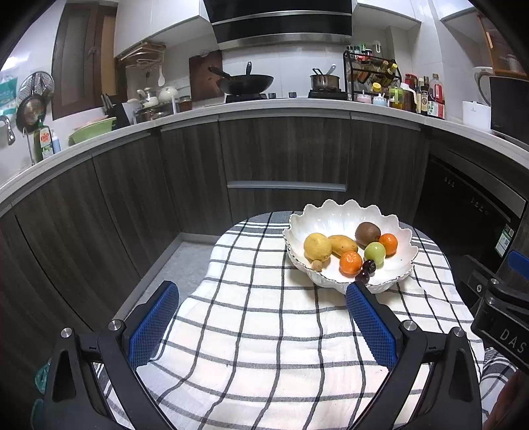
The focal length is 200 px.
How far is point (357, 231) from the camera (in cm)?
43.4
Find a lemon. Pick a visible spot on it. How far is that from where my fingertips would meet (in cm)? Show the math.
Where the fingertips would meet: at (261, 276), depth ≈ 13.1 cm
Lemon: at (316, 245), depth ≈ 38.4 cm
Forward = object depth - fingertip depth = 38.4 - 13.1 = 25.3 cm
Right of the fingertips ≈ 10.7 cm
Down from the fingertips ≈ 0.8 cm
Distance = √(forward² + right² + down²) = √(25.3² + 10.7² + 0.8²) = 27.5 cm
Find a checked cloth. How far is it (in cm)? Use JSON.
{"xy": [261, 348], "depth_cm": 26.4}
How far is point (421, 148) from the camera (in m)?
0.696
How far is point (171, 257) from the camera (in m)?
1.203
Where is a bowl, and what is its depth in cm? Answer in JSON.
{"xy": [333, 218], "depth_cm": 49.8}
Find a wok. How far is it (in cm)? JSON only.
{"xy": [241, 84], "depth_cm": 90.7}
